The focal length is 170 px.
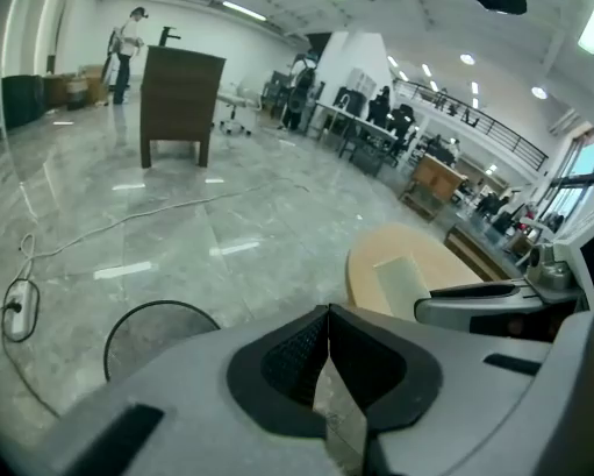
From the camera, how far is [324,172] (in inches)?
77.09

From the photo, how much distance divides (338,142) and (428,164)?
1932mm

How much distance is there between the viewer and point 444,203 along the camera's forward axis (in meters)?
1.873

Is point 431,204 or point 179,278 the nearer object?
point 179,278

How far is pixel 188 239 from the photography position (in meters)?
0.739

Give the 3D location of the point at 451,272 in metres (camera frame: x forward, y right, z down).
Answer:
(0.347, 0.386, 0.100)

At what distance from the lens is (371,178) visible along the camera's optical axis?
256.4 cm

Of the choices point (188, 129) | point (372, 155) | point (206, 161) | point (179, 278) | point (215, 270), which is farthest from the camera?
point (372, 155)

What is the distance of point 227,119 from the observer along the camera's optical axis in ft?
7.136

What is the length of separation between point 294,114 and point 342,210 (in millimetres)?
2963

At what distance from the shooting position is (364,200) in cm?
173.1

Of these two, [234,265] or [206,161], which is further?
[206,161]

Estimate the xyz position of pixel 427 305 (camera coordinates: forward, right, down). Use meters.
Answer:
(0.122, 0.107, 0.060)

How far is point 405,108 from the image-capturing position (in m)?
2.359

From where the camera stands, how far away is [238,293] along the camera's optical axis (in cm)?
65.0

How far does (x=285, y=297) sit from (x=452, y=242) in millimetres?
2044

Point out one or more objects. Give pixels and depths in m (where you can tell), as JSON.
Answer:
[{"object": "dark cabinet", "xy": [181, 94], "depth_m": 0.760}, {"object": "pale flat sheet", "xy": [405, 276]}]

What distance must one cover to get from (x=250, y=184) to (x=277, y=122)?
3.067 meters
